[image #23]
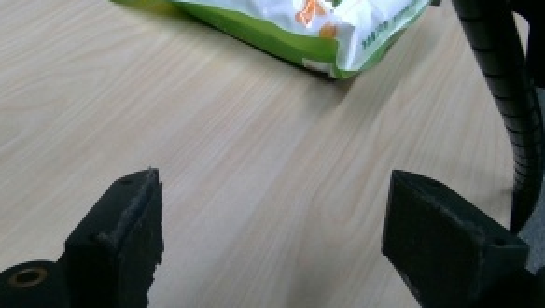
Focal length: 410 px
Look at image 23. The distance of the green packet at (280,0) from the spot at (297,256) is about 6.3 inches.
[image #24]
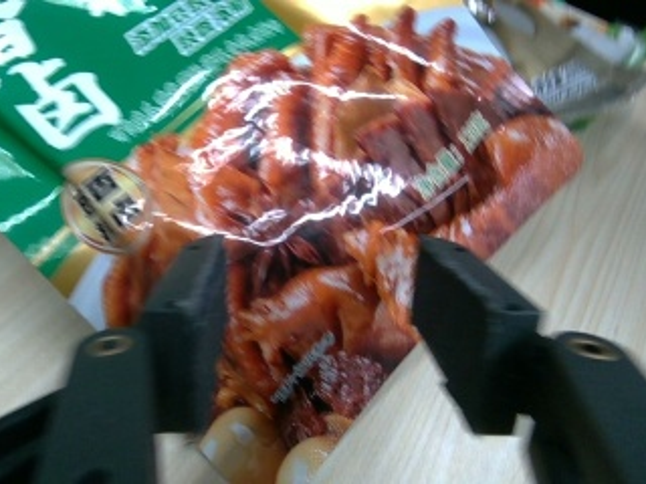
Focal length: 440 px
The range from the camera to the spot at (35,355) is 4.9 inches.
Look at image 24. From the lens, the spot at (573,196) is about 8.9 inches away.
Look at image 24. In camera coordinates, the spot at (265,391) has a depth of 4.8 inches.
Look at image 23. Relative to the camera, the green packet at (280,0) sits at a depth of 9.9 inches.
